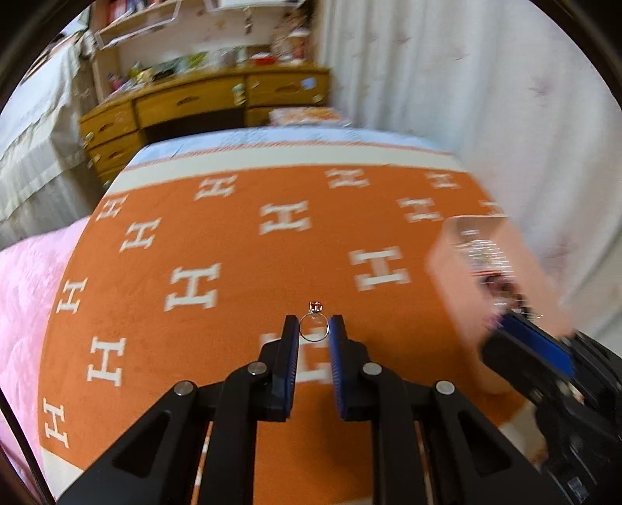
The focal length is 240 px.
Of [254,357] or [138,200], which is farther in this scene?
[138,200]

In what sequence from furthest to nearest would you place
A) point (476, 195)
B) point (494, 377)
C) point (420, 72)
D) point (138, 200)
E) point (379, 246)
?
point (420, 72) → point (476, 195) → point (138, 200) → point (379, 246) → point (494, 377)

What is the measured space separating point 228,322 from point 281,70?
38.33 inches

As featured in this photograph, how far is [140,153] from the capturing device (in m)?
0.35

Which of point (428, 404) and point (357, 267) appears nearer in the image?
point (428, 404)

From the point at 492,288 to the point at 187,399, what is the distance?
0.733 ft

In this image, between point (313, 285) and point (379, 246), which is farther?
point (379, 246)

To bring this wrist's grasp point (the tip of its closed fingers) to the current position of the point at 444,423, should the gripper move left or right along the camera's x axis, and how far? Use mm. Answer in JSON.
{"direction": "right", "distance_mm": 39}

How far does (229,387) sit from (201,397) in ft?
0.04

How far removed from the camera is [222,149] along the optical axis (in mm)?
344

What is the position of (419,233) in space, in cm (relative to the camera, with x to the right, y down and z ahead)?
(12.6, -3.5, 25.2)

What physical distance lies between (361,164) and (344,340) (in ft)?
0.99

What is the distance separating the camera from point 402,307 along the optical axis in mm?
195

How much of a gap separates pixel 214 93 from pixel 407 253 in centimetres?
96.4

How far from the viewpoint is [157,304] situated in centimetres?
17.9

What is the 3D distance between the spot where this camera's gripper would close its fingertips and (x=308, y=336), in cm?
4.9

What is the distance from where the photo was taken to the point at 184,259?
21.0 centimetres

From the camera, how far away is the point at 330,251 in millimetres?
227

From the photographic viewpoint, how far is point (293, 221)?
0.812 ft

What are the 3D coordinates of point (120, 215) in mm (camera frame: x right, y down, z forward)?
(-257, -66, 244)

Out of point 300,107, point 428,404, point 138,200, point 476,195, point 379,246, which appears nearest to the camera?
point 428,404

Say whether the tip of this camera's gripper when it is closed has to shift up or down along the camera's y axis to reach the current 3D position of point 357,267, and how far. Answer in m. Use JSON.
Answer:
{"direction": "up", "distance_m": 0.031}

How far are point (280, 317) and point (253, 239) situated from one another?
0.286 feet

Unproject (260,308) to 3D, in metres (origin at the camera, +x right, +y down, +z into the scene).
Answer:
(-0.039, 0.036, 0.187)

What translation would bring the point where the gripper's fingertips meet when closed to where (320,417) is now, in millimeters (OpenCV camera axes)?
(8, 71, 8)

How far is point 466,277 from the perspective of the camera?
6.71 inches

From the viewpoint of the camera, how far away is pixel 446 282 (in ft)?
0.65
